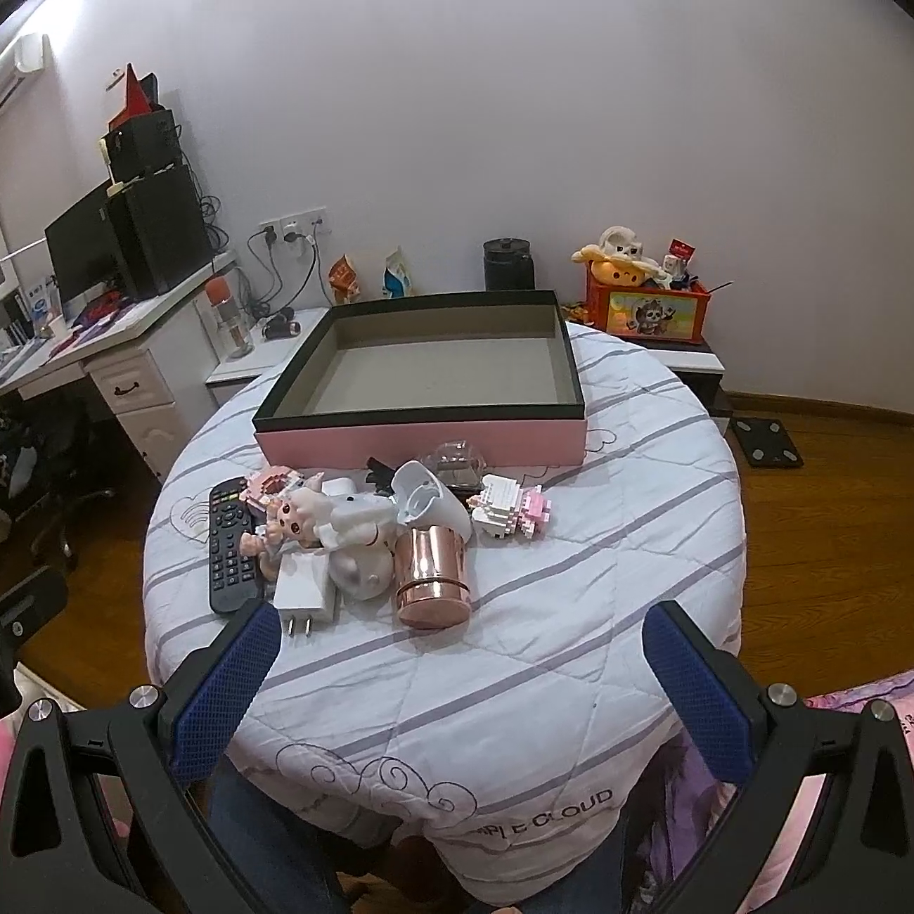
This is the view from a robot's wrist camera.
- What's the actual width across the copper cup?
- 1.6 inches
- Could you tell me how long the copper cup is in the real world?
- 2.5 inches
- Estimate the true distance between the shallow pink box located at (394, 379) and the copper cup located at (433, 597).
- 11.3 inches
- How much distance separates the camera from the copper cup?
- 9.5 inches
